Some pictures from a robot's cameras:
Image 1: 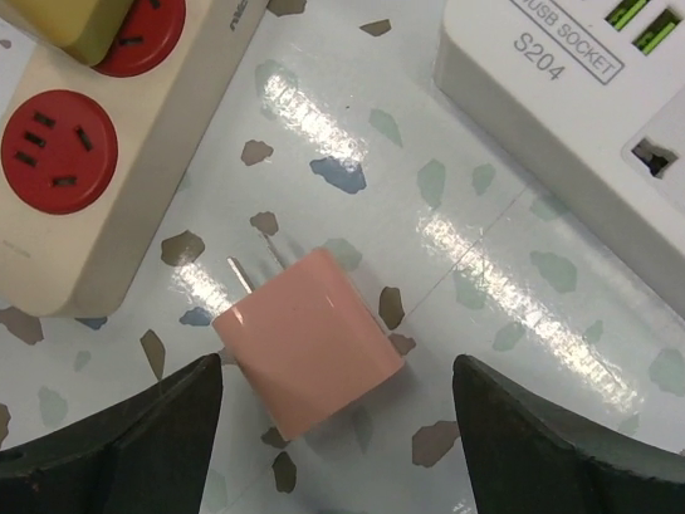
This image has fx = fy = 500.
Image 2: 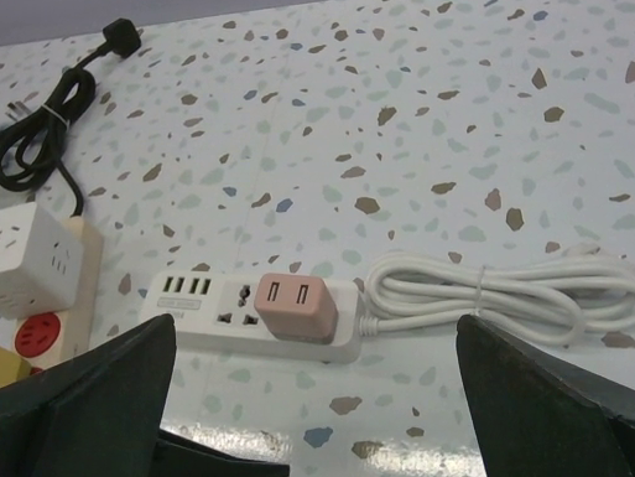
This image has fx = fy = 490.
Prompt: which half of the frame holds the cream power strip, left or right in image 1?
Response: Left

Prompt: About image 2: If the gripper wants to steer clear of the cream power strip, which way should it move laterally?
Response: Right

